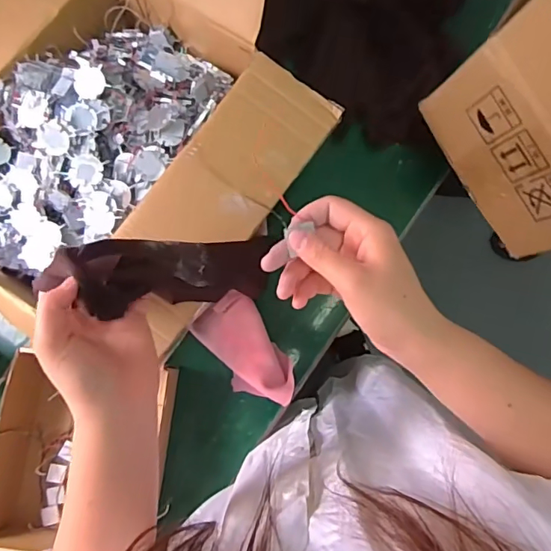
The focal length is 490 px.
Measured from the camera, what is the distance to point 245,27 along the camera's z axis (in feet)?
1.72

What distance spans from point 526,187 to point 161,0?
452 mm

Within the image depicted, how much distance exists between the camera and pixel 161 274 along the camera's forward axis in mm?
378

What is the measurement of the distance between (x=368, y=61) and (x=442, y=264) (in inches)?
48.96

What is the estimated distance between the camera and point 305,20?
2.102 feet

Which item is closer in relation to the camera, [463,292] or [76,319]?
[76,319]

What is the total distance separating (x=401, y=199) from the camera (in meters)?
0.69

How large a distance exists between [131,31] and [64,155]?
0.680 feet

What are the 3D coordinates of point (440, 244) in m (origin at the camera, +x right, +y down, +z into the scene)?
(0.595, -0.110, 1.761)

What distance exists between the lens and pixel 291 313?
631mm

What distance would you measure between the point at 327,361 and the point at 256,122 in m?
0.54

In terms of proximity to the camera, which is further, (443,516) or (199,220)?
(199,220)

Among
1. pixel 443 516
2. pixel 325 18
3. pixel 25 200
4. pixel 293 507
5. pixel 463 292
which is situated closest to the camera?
pixel 443 516

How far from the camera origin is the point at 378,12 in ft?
2.06

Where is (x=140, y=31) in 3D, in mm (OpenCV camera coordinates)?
(-168, -304, 617)

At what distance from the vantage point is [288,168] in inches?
20.24

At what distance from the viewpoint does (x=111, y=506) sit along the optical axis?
340mm

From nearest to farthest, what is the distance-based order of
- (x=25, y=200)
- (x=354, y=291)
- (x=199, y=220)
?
(x=354, y=291), (x=199, y=220), (x=25, y=200)

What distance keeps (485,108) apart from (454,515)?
39.9 centimetres

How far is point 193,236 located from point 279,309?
0.18 metres

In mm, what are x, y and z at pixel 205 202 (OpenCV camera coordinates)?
(-72, -74, 503)

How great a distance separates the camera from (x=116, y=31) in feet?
2.02

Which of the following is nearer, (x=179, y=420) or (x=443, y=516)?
(x=443, y=516)
